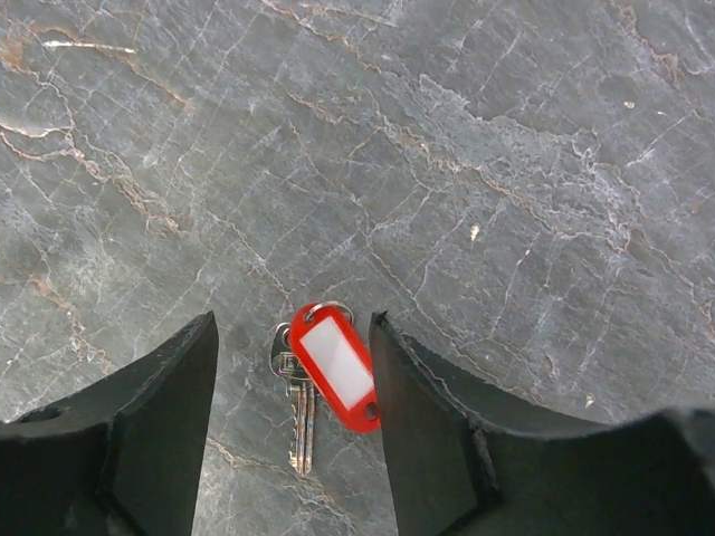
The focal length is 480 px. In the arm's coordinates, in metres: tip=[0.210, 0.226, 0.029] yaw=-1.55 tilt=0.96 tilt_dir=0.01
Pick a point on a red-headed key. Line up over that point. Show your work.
Red-headed key: at (331, 352)
Where the gripper would land: (293, 321)
Offset right in the image ≈ 0.013 m
Offset up in the image ≈ -0.010 m
Image right, in the arm's axes = (cos(yaw), sin(yaw)) = (cos(-1.55), sin(-1.55)) = (0.021, -1.000)
Image up, in the arm's axes = (-sin(yaw), cos(yaw)) = (1.000, 0.021)
Move = offset right * image right + offset up * image up = 0.013 * (0.021, -1.000) + (-0.010) * (1.000, 0.021) = (-0.010, -0.013) m
Goal = tip + move = (0.210, 0.226) + (-0.010, -0.013) = (0.200, 0.213) m
Length of the move = sqrt((-0.010)^2 + (-0.013)^2) = 0.016 m
Lined up before moving (within 0.02 m)? 0.016 < 0.02, so yes
